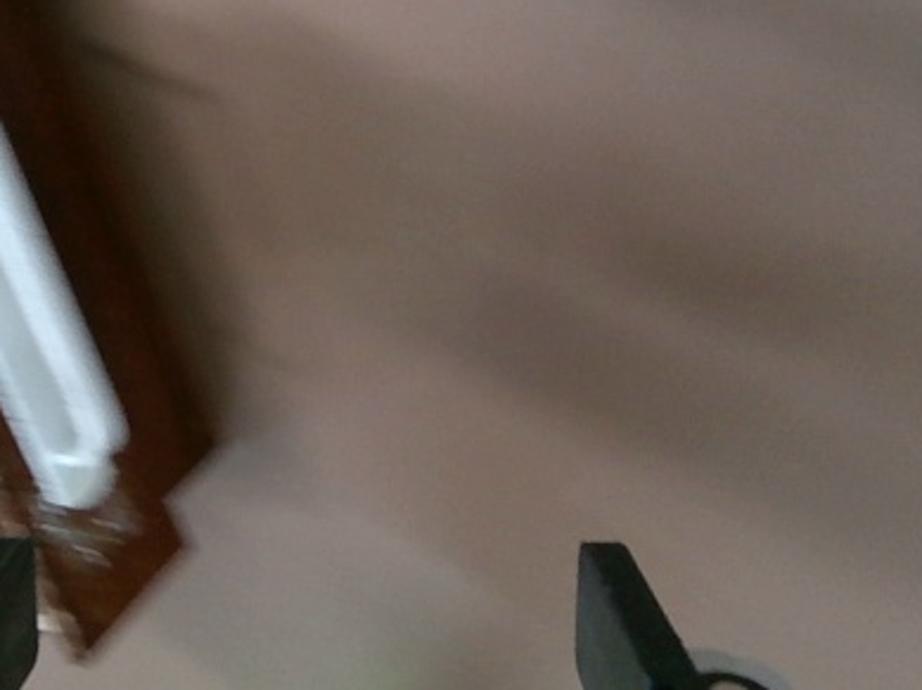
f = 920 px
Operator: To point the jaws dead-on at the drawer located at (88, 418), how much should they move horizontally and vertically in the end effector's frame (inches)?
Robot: You'd move 4.7 in left and 3.6 in down.
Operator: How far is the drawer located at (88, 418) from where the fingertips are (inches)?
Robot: My estimate: 12.1 in.
